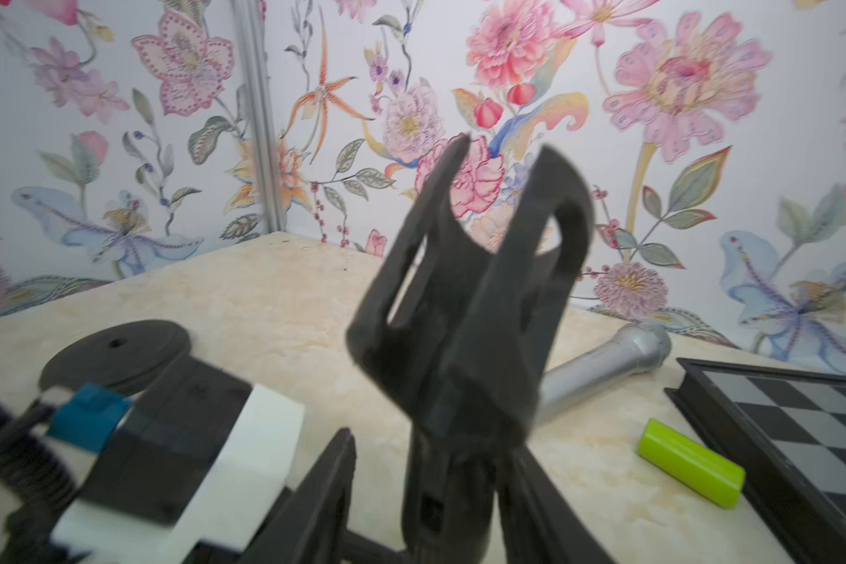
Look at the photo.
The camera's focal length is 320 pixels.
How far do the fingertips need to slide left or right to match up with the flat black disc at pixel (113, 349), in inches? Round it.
Probably 13 inches left.

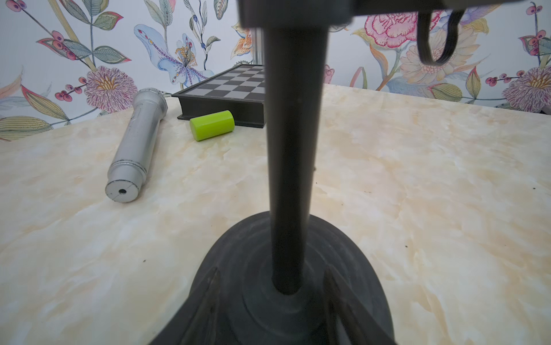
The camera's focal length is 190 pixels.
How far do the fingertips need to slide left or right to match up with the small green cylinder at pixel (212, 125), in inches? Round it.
Probably 3 inches left.

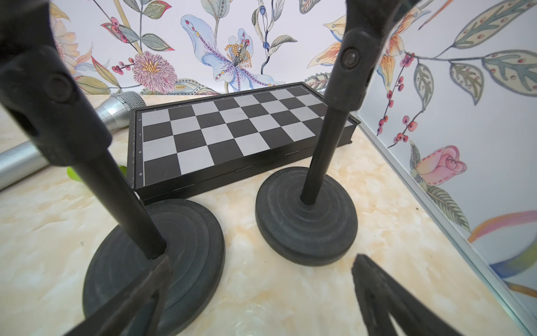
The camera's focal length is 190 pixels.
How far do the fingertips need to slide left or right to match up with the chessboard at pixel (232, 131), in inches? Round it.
Probably 2 inches left.

